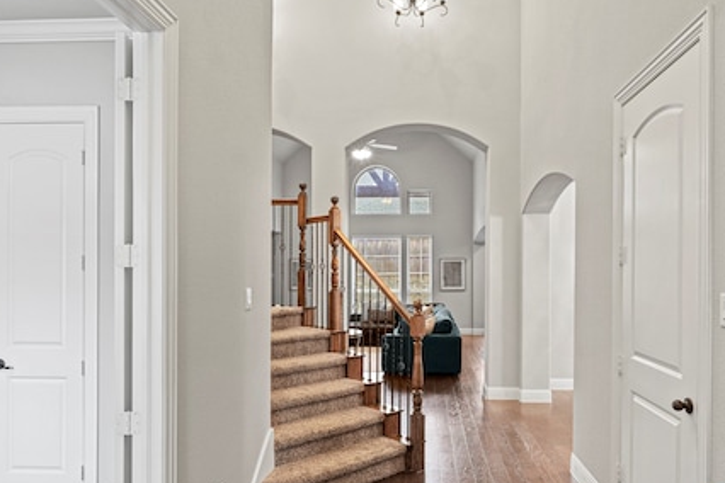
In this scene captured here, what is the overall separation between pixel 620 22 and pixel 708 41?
1.11m

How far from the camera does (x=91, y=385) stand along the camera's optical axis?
3.54 metres

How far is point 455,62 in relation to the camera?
6648 millimetres

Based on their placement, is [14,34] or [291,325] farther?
[291,325]

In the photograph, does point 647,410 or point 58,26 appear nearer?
point 647,410

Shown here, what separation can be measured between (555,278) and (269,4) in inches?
181

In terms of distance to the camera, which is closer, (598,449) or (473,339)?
(598,449)

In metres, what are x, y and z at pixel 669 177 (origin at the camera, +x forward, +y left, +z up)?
(2.47, -1.43, 0.30)

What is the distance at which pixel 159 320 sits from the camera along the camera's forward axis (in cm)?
218

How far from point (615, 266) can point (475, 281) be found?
35.6 feet

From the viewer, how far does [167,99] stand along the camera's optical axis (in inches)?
89.0

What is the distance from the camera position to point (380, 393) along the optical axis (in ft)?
14.8

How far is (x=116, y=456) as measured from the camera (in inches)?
85.8

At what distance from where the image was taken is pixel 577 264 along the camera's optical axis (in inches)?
152

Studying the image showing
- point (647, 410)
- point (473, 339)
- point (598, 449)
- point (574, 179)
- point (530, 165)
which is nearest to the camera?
point (647, 410)

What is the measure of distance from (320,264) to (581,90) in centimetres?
278

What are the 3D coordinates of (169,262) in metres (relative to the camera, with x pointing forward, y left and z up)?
(2.24, 0.75, -0.09)

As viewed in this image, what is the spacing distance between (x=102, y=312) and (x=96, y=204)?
0.67 metres

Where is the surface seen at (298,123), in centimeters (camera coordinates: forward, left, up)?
(693, 76, 143)

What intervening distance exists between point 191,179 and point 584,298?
2653 millimetres

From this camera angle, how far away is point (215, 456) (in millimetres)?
2710

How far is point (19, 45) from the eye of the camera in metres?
3.70

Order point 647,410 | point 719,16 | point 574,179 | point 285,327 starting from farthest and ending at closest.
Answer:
point 285,327 > point 574,179 > point 647,410 > point 719,16
